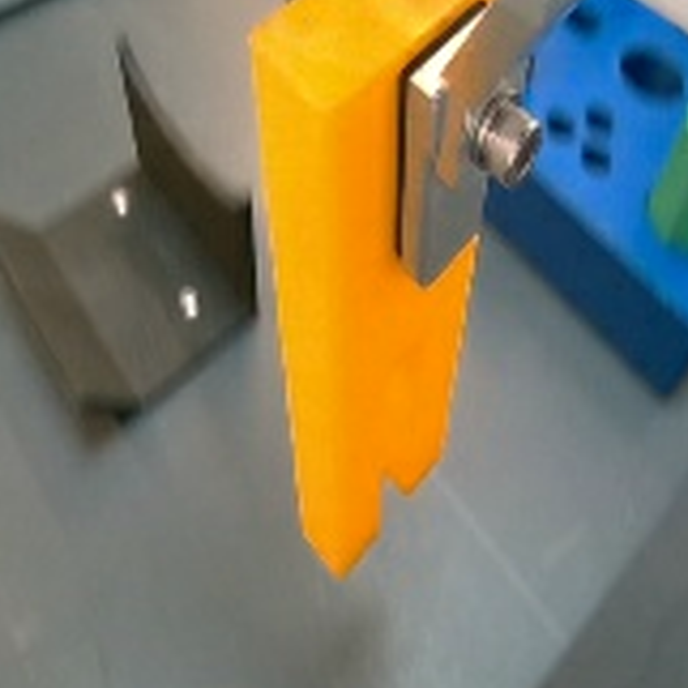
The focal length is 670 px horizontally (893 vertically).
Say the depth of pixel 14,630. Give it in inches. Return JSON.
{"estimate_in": 12}

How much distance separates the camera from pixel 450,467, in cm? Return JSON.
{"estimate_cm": 35}

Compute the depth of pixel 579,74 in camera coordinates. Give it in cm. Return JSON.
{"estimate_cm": 42}

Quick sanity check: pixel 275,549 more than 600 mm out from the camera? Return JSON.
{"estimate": false}

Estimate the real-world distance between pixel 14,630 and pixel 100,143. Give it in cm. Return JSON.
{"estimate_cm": 24}

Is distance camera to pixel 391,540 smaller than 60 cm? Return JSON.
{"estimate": true}

